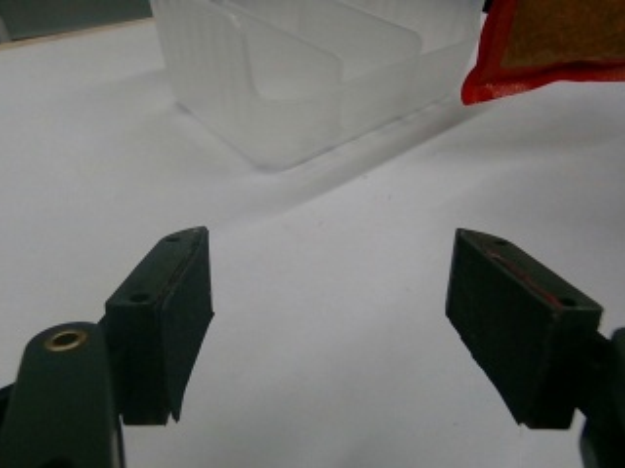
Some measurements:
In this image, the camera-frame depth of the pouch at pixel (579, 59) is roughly 255 mm.
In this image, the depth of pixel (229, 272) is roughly 206 mm.
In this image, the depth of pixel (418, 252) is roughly 230 mm.
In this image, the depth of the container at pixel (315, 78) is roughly 269 mm.
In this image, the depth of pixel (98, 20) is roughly 1478 mm.
